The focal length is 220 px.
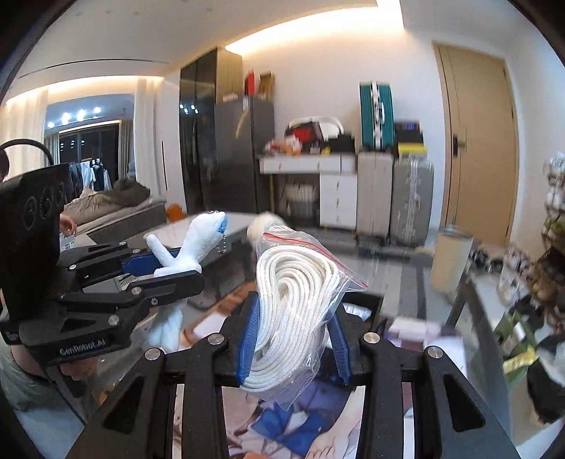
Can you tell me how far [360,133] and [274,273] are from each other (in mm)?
2263

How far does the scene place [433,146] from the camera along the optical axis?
1.629 m

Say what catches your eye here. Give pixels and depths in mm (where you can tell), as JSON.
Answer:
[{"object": "clear zip bag", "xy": [300, 303]}, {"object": "pale cylindrical container", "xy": [451, 261], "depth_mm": 339}]

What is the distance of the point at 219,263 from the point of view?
0.580 meters

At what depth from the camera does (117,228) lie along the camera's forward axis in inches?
50.23

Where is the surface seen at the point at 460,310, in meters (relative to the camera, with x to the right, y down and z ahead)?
(0.332, 0.130, 0.322)

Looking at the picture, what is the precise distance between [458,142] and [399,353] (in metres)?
2.356

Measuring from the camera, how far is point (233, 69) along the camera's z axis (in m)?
2.033

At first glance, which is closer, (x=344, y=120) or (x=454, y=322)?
(x=454, y=322)

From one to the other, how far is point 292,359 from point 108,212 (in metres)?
1.928

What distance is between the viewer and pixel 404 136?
4.865 ft

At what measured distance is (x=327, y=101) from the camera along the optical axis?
1.943 meters

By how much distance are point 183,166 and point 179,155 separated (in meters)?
0.185

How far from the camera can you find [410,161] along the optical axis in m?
1.451

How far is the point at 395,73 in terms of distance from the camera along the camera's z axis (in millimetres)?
1488

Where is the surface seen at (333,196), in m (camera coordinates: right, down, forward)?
(0.361, -0.427, 1.869)

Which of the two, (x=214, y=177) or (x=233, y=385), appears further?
(x=214, y=177)

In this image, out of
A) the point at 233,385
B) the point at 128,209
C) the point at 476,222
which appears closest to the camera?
the point at 233,385
